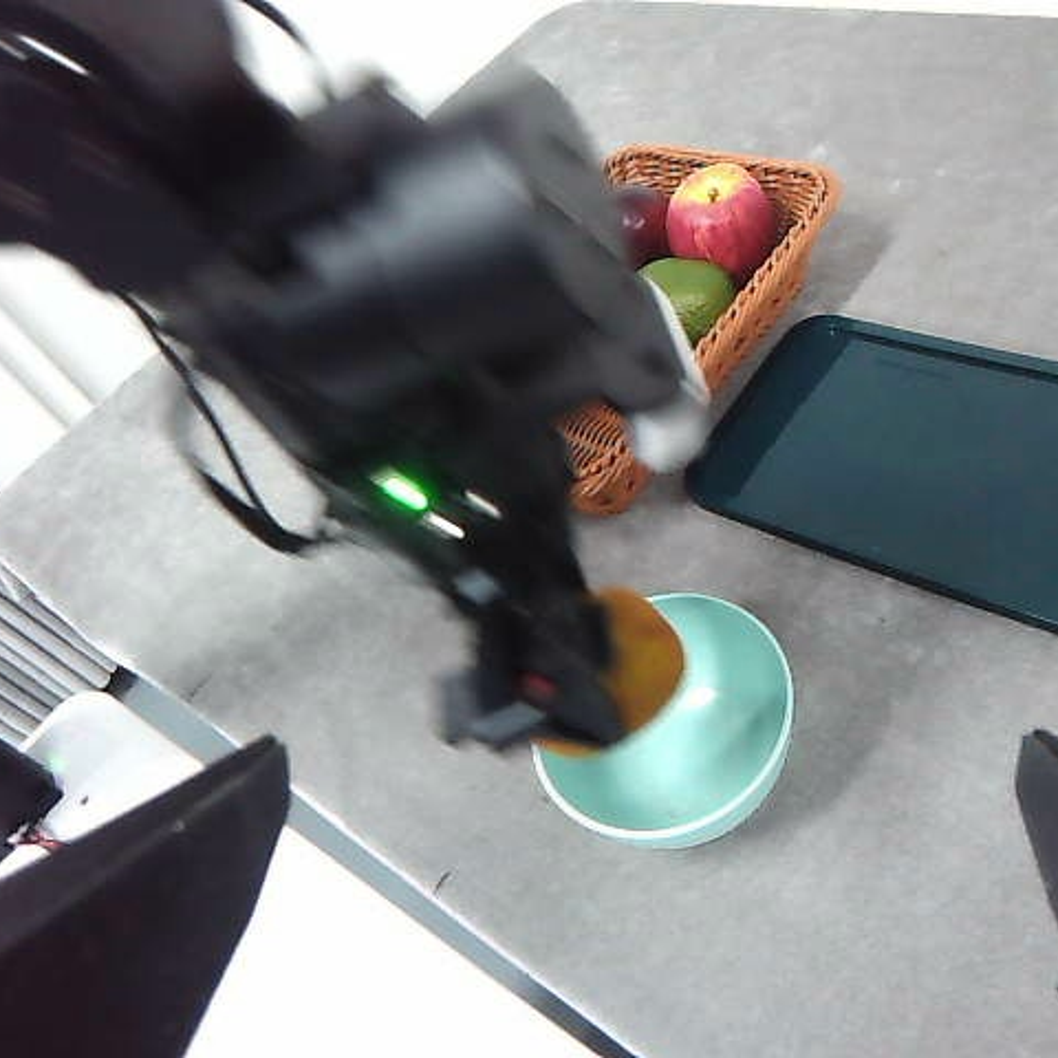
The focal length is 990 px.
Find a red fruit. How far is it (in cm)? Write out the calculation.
Pixel: (719, 221)
Edges: (672, 196), (774, 237)
Span in pixels = sqrt((774 - 672)^2 + (237 - 196)^2) = 110 px
Physical span ≈ 7.0 cm
Depth = focal length * physical span / span in pixels = 990 * 7.0 / 110 = 63.0 cm
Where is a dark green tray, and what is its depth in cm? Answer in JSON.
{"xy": [1048, 494], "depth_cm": 51.0}
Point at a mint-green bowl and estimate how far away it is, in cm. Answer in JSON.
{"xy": [675, 783], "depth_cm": 46.6}
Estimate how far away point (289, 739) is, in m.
0.554
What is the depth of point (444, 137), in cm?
22.4
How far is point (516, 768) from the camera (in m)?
0.503
